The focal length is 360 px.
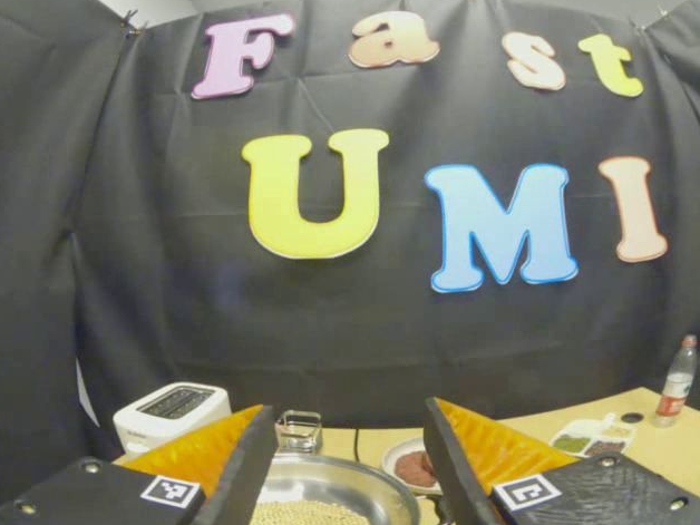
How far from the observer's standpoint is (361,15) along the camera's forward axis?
33.80 inches

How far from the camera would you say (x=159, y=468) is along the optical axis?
0.280 ft

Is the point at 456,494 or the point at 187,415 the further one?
the point at 187,415

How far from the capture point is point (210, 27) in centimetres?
89.9

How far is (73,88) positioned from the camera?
28.29 inches

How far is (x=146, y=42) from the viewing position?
35.54 inches

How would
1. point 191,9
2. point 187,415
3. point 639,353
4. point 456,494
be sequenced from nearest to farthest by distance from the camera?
1. point 456,494
2. point 187,415
3. point 639,353
4. point 191,9

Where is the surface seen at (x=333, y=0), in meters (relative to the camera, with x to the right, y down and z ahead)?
(-0.057, -0.976, 0.876)

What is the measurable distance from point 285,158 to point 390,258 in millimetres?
365

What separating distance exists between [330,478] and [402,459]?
185 millimetres

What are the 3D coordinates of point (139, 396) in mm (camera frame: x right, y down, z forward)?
(-565, 427, 786)

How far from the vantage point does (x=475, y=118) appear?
0.786 meters

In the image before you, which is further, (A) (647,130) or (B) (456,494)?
(A) (647,130)

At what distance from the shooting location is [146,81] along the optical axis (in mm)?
883

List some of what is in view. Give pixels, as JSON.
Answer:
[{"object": "steel pot", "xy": [352, 503]}]

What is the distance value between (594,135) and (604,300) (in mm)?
506

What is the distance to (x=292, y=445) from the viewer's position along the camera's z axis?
592mm

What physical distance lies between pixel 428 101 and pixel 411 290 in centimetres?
53.5
